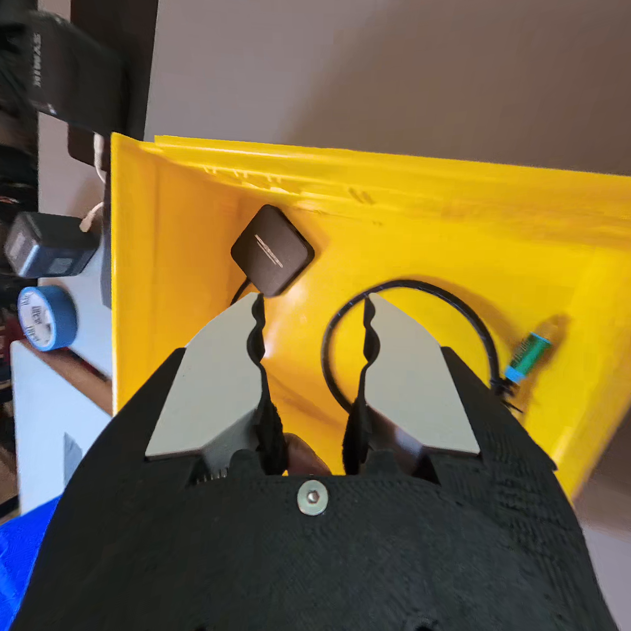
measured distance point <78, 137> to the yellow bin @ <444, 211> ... 42.1 cm
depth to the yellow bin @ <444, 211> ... 14.0 cm
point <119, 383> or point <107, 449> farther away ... point <119, 383>
